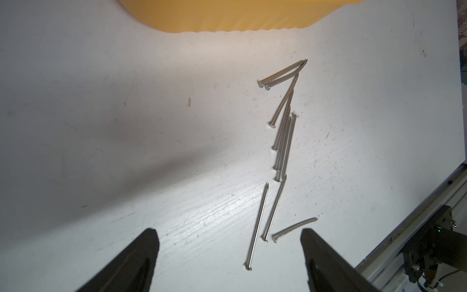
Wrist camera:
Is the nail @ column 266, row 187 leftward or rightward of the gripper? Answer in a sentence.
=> Relative to my fingers, the nail @ column 266, row 187 is on my right.
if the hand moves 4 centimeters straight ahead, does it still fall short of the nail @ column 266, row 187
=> Yes.
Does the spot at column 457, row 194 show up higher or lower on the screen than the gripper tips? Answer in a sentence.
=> The spot at column 457, row 194 is higher in the image.
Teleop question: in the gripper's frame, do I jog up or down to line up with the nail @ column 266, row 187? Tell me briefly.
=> You'd move down.
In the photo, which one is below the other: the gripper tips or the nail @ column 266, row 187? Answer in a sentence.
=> In the photo, the gripper tips are below the nail @ column 266, row 187.
